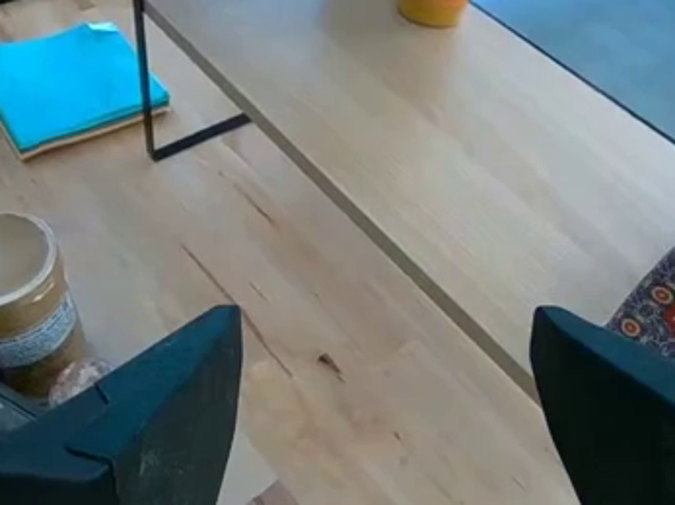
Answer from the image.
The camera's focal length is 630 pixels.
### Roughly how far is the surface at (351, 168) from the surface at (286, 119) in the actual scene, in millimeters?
Around 47 millimeters

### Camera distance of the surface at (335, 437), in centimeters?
Around 39.0 centimeters

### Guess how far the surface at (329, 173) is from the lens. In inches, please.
Around 12.5 inches

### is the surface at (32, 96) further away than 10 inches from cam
Yep

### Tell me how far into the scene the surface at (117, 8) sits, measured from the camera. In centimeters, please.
Around 61.7 centimeters

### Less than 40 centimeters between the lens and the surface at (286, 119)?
Yep

